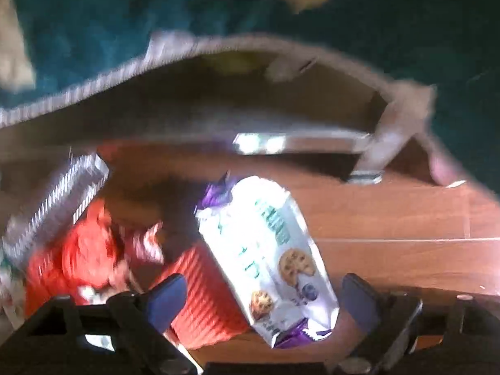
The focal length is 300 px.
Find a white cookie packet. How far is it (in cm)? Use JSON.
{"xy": [273, 252], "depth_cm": 28.5}
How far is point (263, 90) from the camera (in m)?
0.221
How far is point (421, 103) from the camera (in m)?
0.153
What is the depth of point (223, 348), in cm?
28.8
